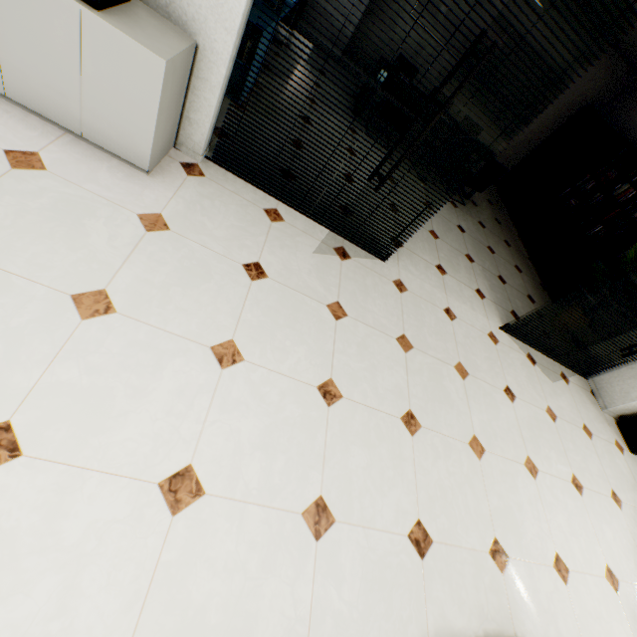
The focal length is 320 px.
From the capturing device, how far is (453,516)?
2.23 meters

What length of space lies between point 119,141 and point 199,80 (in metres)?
0.72

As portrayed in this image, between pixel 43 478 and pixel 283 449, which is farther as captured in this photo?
pixel 283 449

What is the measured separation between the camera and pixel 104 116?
2.05 metres

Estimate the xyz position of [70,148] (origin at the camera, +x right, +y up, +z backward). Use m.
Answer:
(-1.65, 1.13, -2.12)

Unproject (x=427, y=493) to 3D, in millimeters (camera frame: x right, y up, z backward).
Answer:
(759, -1216, -2217)

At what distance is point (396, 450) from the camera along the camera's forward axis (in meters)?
2.27

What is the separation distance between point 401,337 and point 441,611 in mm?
1886

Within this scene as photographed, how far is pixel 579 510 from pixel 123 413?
4003mm

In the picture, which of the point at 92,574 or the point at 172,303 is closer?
the point at 92,574

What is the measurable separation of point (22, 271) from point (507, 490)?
365 centimetres

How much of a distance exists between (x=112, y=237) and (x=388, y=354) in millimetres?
2184

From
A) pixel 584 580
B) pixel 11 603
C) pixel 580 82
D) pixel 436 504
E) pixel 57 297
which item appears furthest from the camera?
pixel 580 82

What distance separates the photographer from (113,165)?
7.35 ft

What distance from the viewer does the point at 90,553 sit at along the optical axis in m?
1.23

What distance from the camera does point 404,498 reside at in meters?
2.10

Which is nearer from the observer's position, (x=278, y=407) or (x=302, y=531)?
(x=302, y=531)

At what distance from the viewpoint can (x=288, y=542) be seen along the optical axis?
1.61 m

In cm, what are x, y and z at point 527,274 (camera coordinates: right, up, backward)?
(392, 83, -598)

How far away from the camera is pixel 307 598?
5.02 feet

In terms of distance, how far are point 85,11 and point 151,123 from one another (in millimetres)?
542

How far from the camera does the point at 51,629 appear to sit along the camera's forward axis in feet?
3.59

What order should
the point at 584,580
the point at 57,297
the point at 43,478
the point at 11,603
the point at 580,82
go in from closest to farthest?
the point at 11,603
the point at 43,478
the point at 57,297
the point at 584,580
the point at 580,82
